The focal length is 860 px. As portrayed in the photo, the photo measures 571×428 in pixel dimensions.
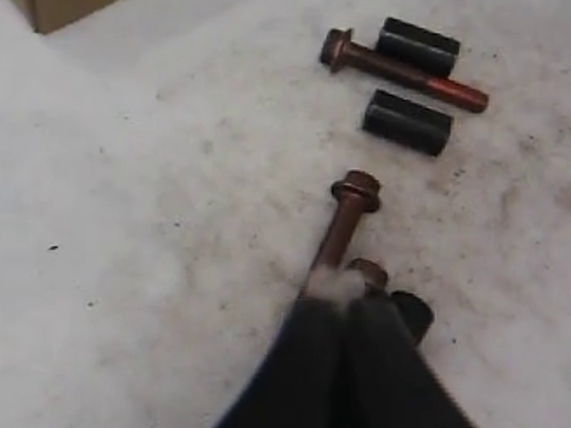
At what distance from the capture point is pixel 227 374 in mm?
304

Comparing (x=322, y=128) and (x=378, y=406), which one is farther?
(x=322, y=128)

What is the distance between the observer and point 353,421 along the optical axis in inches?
3.98

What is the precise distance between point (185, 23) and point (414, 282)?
0.144 metres

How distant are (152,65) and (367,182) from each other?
0.331 feet

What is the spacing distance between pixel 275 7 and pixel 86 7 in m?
0.080

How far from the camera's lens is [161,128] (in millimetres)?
339

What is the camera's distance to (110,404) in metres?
0.295

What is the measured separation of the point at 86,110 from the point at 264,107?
7.0 cm

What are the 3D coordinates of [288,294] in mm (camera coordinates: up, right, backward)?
(-29, 1, -319)

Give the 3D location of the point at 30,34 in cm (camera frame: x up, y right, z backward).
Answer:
(7.3, -10.3, -34.9)

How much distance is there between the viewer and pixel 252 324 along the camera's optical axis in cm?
31.2

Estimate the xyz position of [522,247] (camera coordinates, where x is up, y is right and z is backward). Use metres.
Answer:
(-0.013, 0.094, -0.341)

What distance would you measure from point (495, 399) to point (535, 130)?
0.386 ft

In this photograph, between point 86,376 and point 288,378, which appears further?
point 86,376

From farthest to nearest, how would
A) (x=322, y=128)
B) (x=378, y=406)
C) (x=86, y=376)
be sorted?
(x=322, y=128) → (x=86, y=376) → (x=378, y=406)

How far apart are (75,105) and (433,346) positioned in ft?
0.538

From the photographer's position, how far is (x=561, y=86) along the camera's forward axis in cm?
37.6

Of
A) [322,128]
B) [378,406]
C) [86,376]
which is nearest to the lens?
[378,406]

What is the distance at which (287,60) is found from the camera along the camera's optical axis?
36.1cm

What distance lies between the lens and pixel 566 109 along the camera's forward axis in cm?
37.2

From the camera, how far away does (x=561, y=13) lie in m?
0.394

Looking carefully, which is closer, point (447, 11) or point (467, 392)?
point (467, 392)
